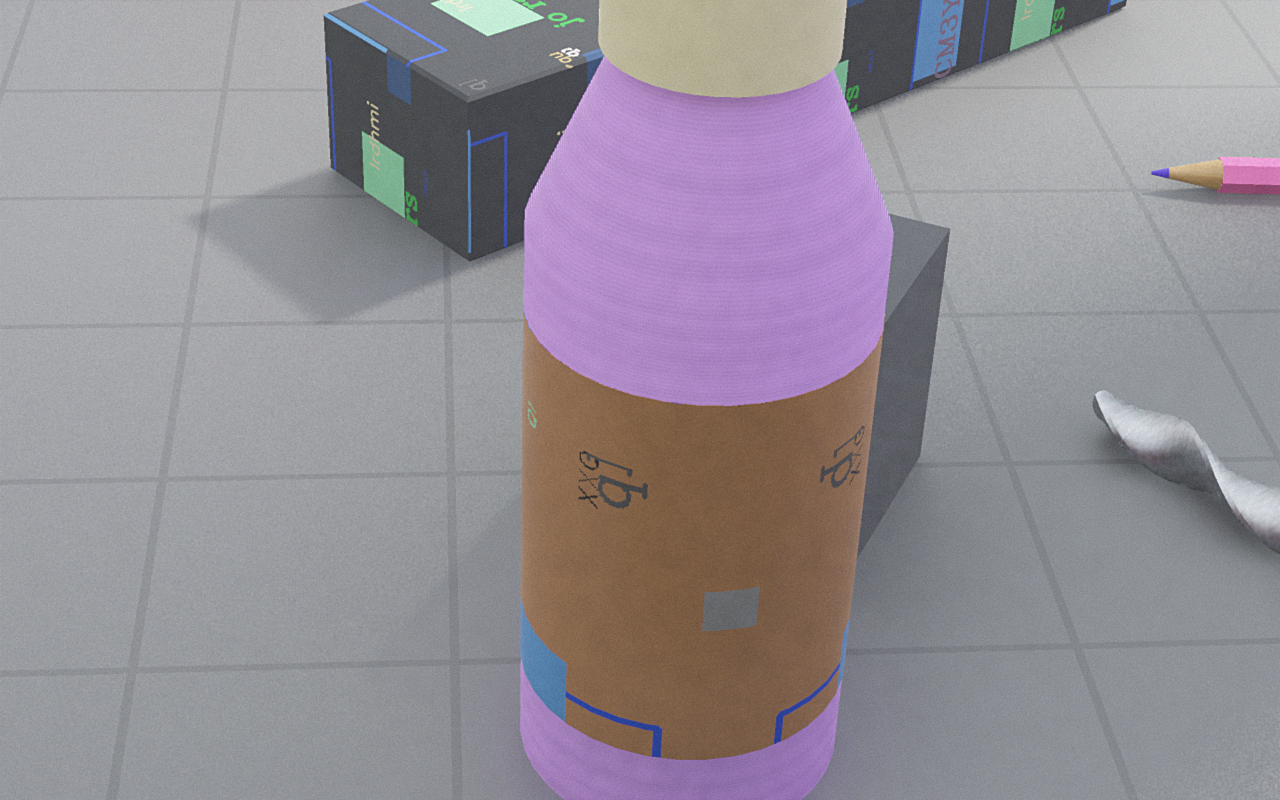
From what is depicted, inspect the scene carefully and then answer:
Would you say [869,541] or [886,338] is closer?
[886,338]

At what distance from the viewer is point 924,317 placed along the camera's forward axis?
37.0 centimetres

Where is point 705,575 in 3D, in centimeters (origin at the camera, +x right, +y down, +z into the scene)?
(0.9, 2.3, 29.0)

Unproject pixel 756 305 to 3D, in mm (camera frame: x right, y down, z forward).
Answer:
(14, -11, 269)

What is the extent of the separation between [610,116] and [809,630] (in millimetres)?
79

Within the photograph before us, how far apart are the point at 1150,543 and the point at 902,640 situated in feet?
0.172

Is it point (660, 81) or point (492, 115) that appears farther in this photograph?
point (492, 115)

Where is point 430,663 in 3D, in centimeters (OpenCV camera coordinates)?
(-3.3, 4.1, 34.6)

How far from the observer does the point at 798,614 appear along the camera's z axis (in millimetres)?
300

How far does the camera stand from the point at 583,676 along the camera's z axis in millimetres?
307

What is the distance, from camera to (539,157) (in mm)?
445

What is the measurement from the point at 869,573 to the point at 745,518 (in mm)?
87

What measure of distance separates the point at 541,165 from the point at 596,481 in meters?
0.170

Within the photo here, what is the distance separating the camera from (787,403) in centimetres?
27.8

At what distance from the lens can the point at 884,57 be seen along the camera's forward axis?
1.653 ft

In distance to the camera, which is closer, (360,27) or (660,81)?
(660,81)

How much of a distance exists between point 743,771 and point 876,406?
0.231 feet

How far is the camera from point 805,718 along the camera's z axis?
314 millimetres

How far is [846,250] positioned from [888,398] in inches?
3.58

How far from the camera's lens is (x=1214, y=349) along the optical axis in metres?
0.430

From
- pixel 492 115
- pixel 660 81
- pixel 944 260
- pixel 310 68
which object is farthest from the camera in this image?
pixel 310 68

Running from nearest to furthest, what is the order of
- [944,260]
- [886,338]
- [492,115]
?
[886,338]
[944,260]
[492,115]

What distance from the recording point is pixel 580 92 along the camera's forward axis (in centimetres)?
44.4
